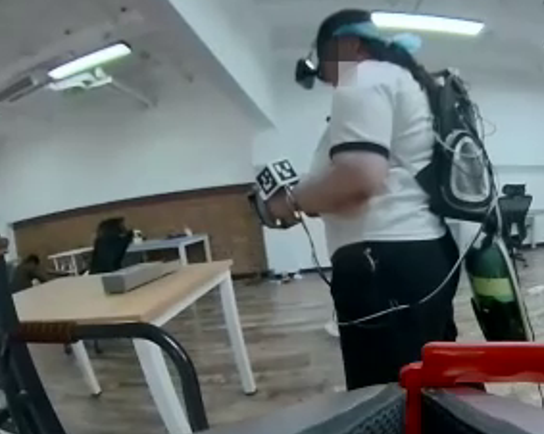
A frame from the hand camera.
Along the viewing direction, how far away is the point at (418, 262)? 56 cm
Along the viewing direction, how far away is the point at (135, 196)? 484 cm
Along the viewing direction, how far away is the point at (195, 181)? 461 cm
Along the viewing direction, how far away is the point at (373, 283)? 59 cm
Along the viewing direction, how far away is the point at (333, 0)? 284 cm
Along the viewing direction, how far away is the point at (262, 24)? 337 cm
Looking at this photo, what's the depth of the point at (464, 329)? 167 cm
